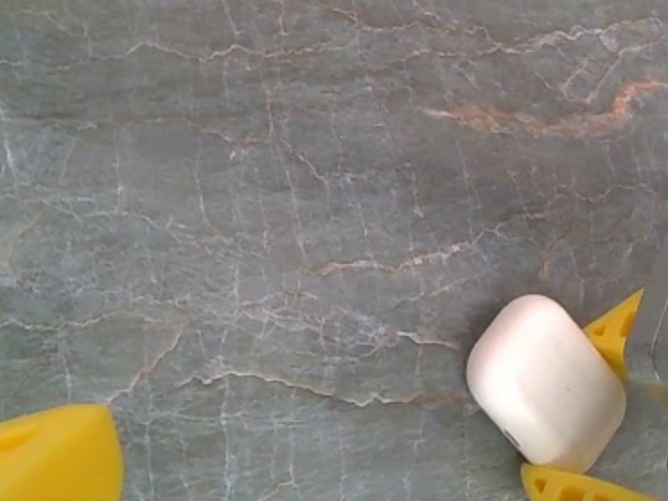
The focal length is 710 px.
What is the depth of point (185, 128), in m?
0.21
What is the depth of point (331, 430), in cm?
21.6
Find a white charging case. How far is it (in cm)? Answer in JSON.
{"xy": [539, 376], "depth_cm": 23.3}
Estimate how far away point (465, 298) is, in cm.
24.8
